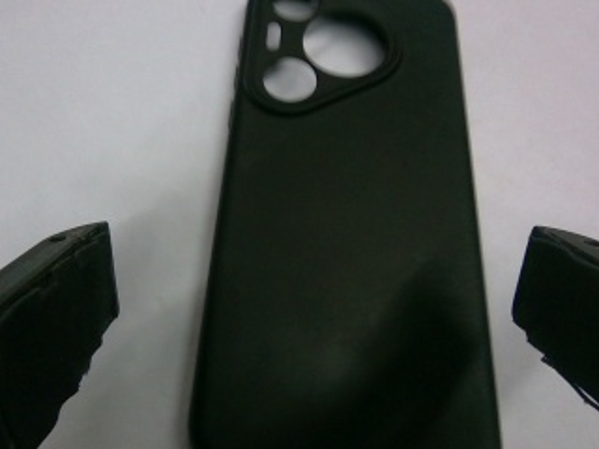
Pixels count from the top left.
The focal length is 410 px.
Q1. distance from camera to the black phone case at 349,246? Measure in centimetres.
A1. It's 11.8 cm away.

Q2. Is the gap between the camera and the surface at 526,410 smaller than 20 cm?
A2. Yes

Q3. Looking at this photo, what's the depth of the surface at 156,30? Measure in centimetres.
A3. Around 14.1 cm.

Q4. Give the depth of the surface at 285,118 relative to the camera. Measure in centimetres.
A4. Roughly 13.0 cm.

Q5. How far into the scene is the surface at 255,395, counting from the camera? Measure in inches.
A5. About 3.4 in.

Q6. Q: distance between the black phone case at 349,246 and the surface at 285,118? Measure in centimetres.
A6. The distance is about 4.6 cm.

